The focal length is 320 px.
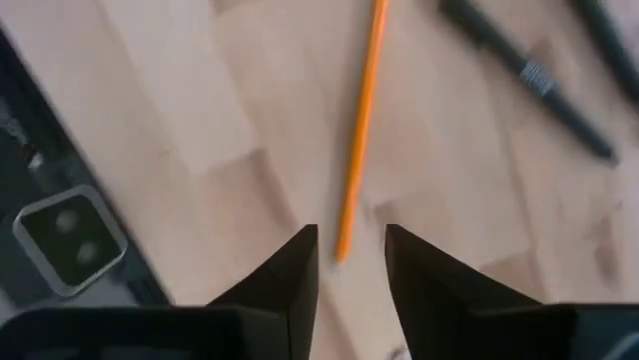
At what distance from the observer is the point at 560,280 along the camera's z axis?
20.0cm

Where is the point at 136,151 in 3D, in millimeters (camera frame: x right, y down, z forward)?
(-101, -15, 172)

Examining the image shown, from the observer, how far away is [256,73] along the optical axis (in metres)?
0.164

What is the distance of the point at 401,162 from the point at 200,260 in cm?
12.9

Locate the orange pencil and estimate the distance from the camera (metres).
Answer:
[360, 126], 0.169 metres

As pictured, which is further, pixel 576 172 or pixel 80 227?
pixel 576 172

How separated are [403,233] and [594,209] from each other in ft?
0.533

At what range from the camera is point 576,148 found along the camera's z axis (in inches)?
7.01

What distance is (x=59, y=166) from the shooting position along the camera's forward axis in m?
0.169

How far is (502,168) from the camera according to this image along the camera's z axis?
18.0cm

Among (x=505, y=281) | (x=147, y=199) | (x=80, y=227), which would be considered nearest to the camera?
(x=80, y=227)

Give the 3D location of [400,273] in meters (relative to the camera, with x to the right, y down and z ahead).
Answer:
(0.020, 0.025, 0.088)

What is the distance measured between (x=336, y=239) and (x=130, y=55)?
5.69 inches

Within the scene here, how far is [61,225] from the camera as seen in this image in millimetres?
146

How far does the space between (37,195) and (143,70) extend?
8.0cm

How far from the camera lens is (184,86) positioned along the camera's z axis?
0.539ft

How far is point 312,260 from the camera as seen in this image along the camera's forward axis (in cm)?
8.1
